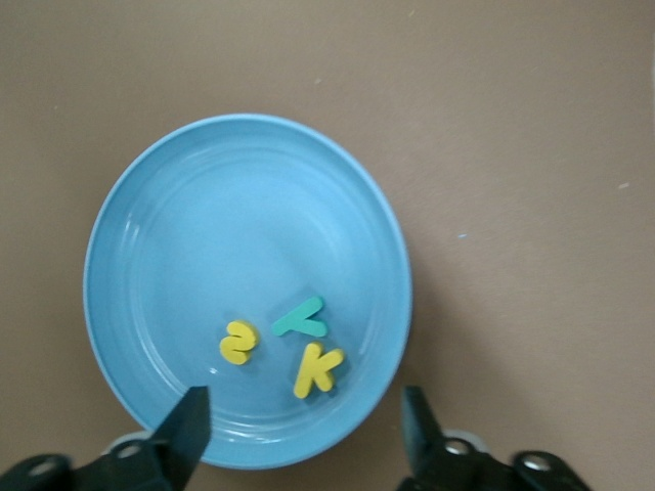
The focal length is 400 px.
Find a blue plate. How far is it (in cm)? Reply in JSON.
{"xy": [184, 205], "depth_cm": 24.4}
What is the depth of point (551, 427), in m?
0.212
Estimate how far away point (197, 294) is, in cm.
24.5
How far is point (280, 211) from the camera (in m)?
0.235
